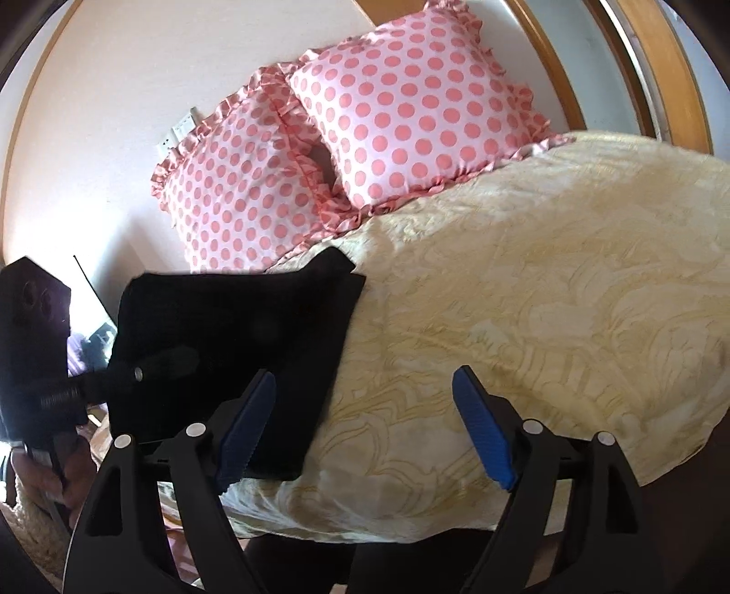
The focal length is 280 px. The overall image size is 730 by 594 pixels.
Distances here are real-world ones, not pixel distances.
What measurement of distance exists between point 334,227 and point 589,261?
43.1cm

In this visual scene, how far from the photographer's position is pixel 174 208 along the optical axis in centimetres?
61.1

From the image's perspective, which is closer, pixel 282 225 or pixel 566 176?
pixel 566 176

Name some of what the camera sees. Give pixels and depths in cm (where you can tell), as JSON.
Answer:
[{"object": "bedspread", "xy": [547, 297], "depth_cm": 14.2}, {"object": "pants", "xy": [237, 329]}]

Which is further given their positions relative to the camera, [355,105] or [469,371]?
[355,105]

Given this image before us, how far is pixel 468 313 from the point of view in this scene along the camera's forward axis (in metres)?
0.17

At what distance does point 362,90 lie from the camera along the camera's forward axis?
1.321 feet

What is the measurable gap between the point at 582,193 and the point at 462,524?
0.29 m

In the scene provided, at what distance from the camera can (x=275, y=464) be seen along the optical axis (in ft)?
0.40

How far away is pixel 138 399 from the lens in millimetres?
113

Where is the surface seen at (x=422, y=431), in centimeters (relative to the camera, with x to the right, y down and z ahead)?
(2.7, 6.1, 11.7)

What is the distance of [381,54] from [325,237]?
14.65 inches

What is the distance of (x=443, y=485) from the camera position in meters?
0.09

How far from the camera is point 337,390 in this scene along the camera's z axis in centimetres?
16.6

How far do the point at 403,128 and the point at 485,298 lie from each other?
37.1 centimetres

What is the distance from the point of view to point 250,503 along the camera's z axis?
0.13m

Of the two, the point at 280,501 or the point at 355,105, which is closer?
the point at 280,501

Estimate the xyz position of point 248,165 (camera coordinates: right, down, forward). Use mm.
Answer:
(-250, -286, 529)
